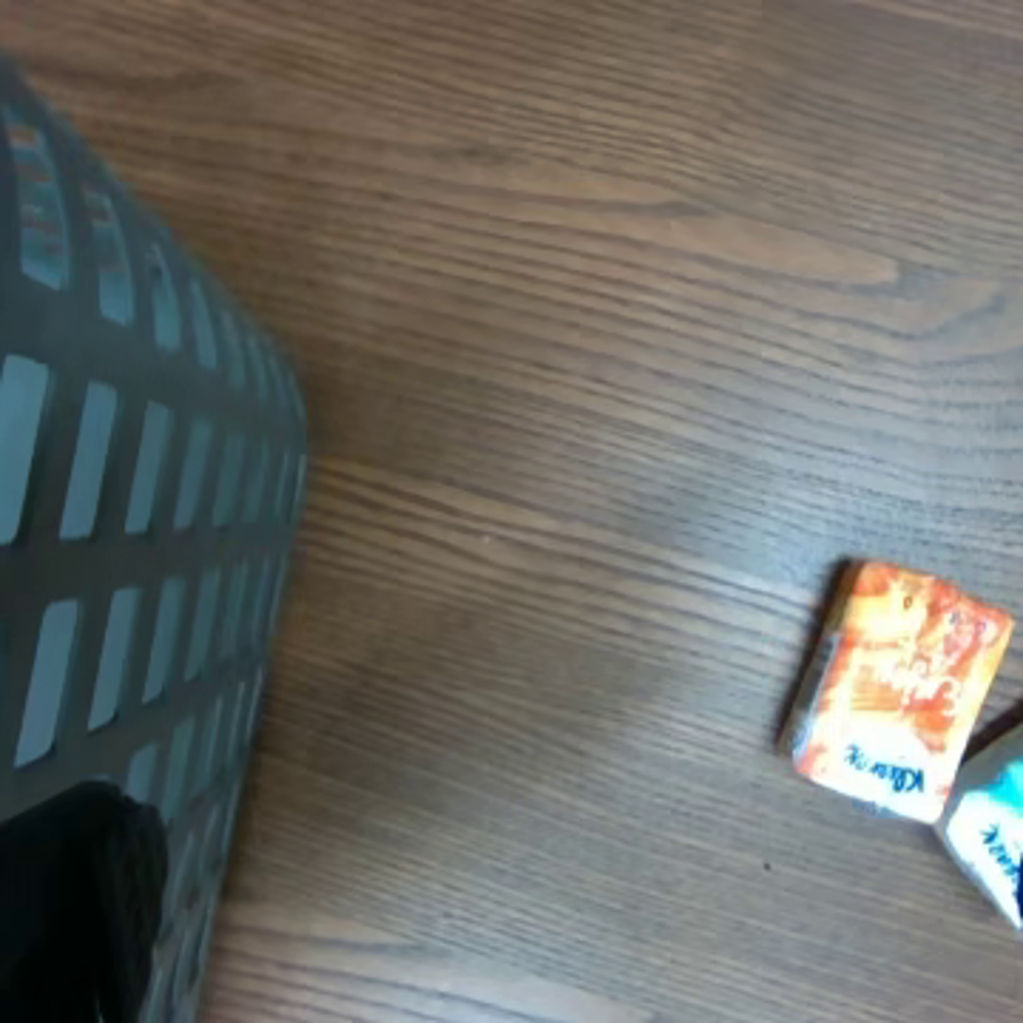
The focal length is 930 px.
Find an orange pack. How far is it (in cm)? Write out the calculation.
Pixel: (910, 640)
Opposite edges: (853, 795), (938, 581)
Span in pixels = √((938 - 853)² + (795 - 581)²) = 230 px
True span ≈ 7.6 cm
Distance = focal length × true span / span in pixels = 930 × 7.6 / 230 = 30.7 cm
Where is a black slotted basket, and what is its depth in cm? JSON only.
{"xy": [1, 498], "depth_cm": 12.3}
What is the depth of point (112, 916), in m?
0.092
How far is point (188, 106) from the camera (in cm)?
33.9
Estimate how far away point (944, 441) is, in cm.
33.1
